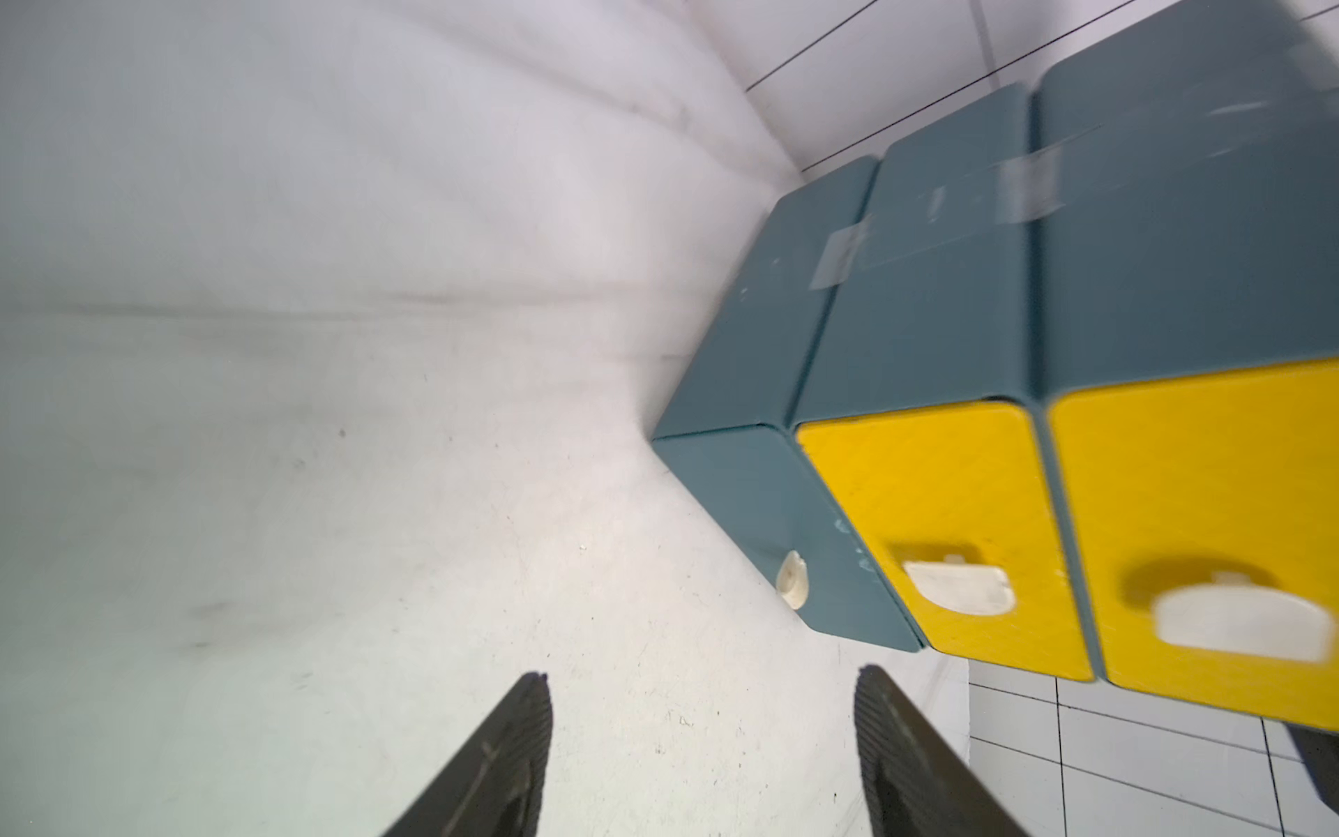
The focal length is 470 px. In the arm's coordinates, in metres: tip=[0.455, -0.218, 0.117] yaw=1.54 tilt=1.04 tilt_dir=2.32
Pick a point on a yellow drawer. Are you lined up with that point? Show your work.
Yellow drawer: pixel (936, 483)
Spot straight below the gripper: (469, 620)
Gap right in the image ≈ 0.098 m
Gap up in the image ≈ 0.042 m
Image right, in the arm's axes = (cos(yaw), sin(yaw)) = (cos(1.54), sin(1.54)) = (0.031, 1.000)
Image up, in the arm's axes = (-sin(yaw), cos(yaw)) = (-1.000, 0.031)
Move = gap right × image right + gap up × image up = 0.098 × (0.031, 1.000) + 0.042 × (-1.000, 0.031) = (-0.039, 0.099) m
Goal = tip + move = (0.455, -0.218) + (-0.039, 0.099) = (0.416, -0.119) m
Distance to move = √((-0.039)² + 0.099²) = 0.106 m
Lined up (within 0.02 m)? 0.106 ≥ 0.02, so no
